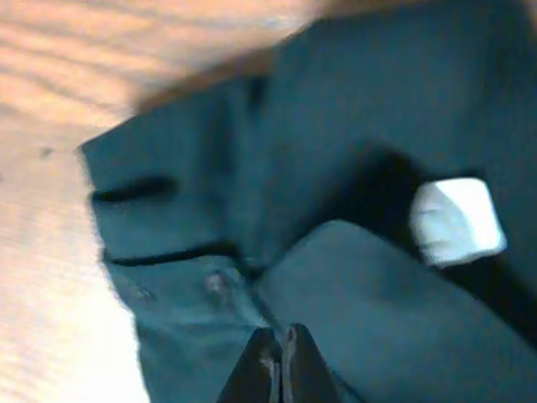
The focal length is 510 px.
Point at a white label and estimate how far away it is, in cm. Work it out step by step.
Location: (460, 236)
Edge pixels: (443, 180), (466, 261)
Size in the image = √((466 - 443)² + (261 - 180)²) = 84 px
Physical size ≈ 3.1 cm
Distance from the camera = focal length × physical size / size in the image = 510 × 3.1 / 84 = 18.8 cm
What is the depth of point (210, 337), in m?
0.201
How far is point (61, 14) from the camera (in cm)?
24.6
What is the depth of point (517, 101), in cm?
17.7
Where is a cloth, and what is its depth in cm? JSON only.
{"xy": [259, 177], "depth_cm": 18.2}
